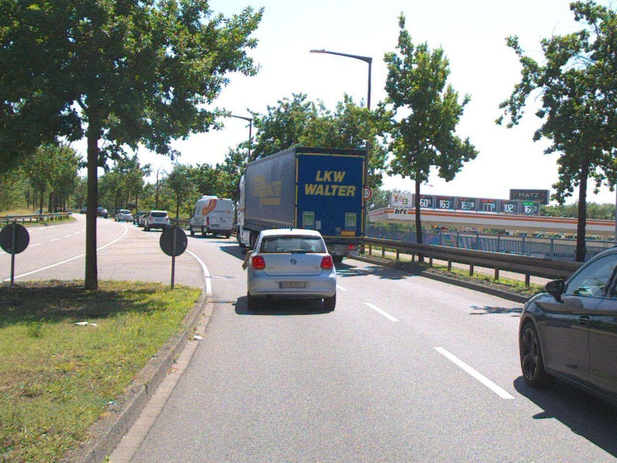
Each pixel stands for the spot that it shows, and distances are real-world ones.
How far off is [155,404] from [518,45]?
43.3 ft

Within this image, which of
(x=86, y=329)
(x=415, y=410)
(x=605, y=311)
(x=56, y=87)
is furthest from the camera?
(x=56, y=87)

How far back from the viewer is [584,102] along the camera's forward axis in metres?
17.2

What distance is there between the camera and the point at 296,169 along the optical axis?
27.6 metres

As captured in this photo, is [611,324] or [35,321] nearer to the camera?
[611,324]

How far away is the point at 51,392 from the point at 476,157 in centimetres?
2486

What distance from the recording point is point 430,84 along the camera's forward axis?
88.7 feet

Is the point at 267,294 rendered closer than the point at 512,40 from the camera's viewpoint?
Yes

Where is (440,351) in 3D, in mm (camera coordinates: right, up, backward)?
(1679, -1454, -10116)

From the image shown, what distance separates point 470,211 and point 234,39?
46867mm

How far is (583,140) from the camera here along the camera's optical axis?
1606cm

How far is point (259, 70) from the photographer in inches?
664

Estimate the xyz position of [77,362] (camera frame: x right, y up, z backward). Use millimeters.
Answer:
(-2326, -1264, -8190)

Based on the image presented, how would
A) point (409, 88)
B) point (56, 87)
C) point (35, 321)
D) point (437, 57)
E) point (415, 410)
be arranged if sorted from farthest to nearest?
point (409, 88) > point (437, 57) > point (56, 87) > point (35, 321) > point (415, 410)

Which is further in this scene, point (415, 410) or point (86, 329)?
point (86, 329)

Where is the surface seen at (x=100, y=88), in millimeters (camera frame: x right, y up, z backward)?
(-3601, 2355, -13966)

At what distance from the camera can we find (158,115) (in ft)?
54.9

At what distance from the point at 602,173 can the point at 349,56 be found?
18629 mm

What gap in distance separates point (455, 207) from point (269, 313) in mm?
48228

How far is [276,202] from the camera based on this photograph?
3200 cm

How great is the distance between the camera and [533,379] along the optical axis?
8.18 m

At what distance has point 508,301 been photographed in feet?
54.5

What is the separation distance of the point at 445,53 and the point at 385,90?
3271 millimetres
